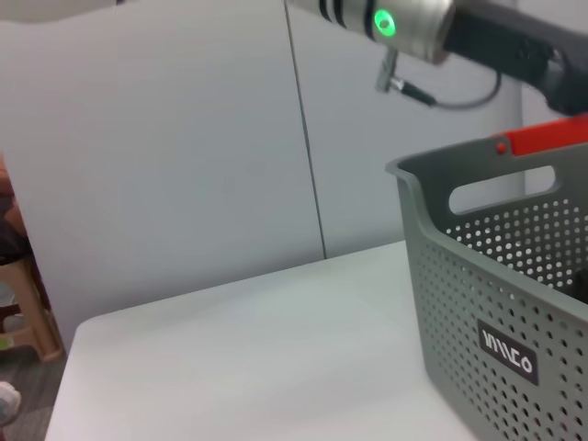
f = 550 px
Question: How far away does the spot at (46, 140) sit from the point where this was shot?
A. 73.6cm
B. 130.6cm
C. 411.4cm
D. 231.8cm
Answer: A

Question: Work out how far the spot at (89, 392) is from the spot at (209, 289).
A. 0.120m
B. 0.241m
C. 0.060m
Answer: B

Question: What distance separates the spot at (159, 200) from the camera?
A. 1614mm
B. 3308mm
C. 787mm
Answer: C

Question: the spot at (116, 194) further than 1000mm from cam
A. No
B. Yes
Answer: A

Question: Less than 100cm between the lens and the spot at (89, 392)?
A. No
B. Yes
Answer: B

